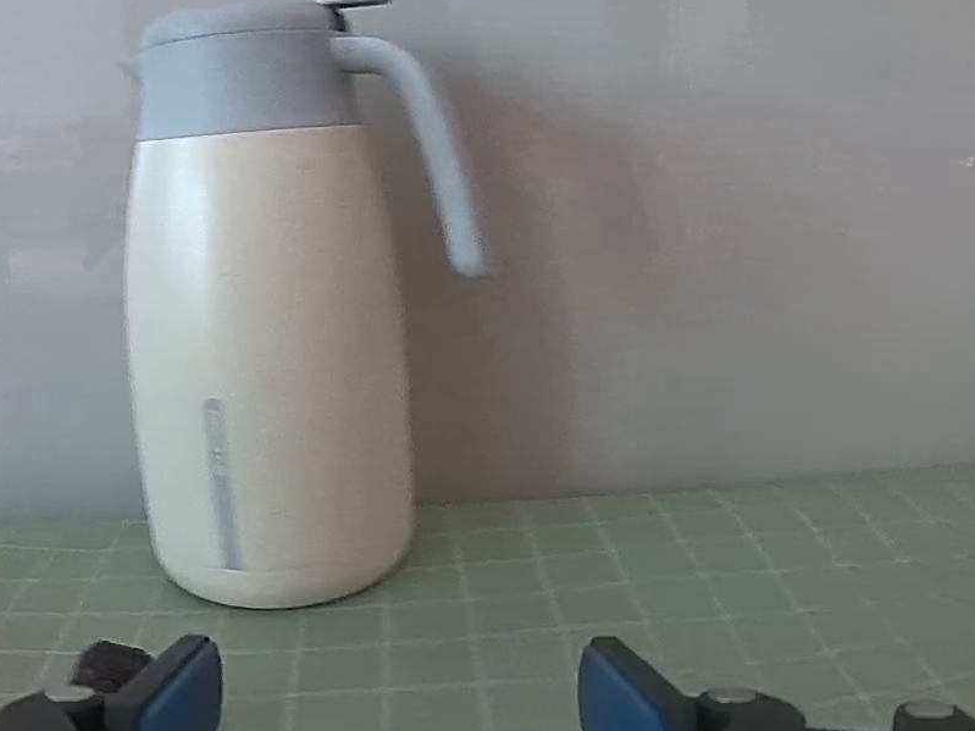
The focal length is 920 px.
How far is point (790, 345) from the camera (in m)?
0.51
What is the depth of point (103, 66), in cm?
45.8
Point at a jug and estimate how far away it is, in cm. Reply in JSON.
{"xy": [262, 295], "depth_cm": 36.9}
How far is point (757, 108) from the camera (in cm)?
46.3
